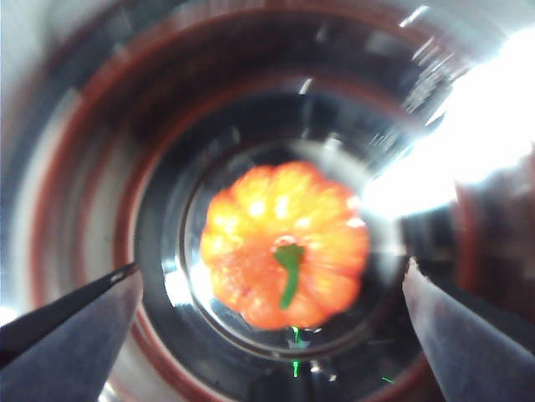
Let me know the depth of the orange pumpkin.
approx. 6.4 inches
Estimate the orange pumpkin's real width, not how big it looks in the image.
approx. 2.9 inches
